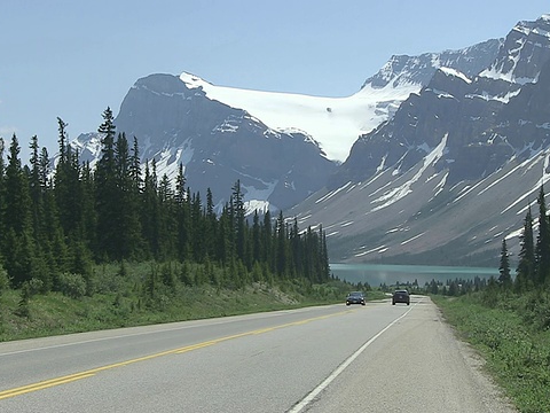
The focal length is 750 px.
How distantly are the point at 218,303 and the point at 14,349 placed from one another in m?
37.3

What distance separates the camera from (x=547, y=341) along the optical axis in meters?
29.9

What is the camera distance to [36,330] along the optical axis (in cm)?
2847

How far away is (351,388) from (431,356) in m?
7.56

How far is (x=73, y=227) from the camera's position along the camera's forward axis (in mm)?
72451

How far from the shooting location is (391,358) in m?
20.1

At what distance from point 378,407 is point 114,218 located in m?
61.0

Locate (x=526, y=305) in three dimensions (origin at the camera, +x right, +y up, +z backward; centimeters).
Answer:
(1689, -666, -5031)

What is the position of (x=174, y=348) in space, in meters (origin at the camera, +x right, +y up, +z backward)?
(-2.84, -4.01, -21.08)

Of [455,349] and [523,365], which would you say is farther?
[455,349]

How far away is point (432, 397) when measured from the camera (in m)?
13.3

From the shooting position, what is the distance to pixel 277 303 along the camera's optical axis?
77072mm

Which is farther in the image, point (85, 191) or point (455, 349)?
point (85, 191)

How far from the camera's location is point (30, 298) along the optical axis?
1336 inches

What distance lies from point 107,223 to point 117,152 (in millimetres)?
9500

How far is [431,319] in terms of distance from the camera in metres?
45.9

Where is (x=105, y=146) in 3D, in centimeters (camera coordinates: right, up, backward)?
(-1651, 587, -7261)

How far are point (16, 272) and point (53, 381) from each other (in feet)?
79.3

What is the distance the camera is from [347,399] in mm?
12798

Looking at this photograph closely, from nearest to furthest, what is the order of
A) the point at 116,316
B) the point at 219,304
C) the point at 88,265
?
the point at 116,316 → the point at 88,265 → the point at 219,304

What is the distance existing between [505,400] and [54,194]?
233 ft

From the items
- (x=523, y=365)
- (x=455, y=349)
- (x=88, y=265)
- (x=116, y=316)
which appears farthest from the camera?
(x=88, y=265)
